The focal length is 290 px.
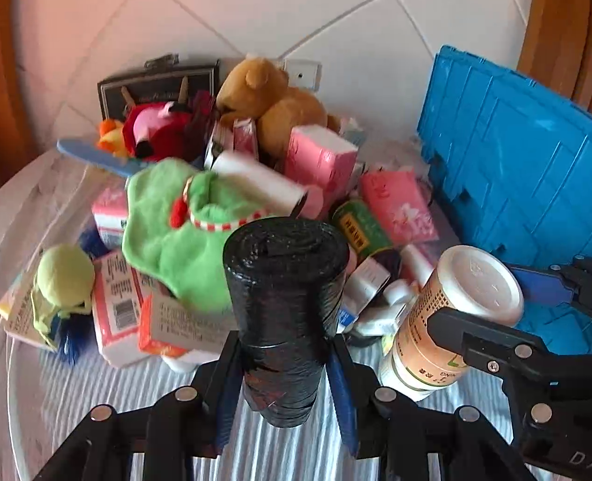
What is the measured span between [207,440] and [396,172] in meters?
0.408

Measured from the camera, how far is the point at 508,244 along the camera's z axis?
271mm

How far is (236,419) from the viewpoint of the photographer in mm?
221

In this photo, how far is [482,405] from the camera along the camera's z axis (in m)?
0.243

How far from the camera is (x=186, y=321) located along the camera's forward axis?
0.679ft

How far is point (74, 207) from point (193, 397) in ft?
1.630

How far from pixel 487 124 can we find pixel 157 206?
0.406m

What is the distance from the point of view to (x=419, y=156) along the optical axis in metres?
0.671

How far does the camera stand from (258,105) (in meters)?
0.352

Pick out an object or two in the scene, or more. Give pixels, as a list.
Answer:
- black bag roll (286, 297)
- blue crate (540, 176)
- counter (51, 418)

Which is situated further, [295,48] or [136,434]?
[295,48]

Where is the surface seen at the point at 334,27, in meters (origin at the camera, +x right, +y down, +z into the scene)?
(0.099, -0.521, 0.552)

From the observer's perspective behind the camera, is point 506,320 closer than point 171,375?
Yes

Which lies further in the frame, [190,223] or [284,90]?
[284,90]

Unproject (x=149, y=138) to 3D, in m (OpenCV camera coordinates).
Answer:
(-0.190, -0.140, 0.327)

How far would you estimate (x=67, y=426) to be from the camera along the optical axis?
0.172m

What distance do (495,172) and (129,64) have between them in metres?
0.793

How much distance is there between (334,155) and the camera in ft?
1.032
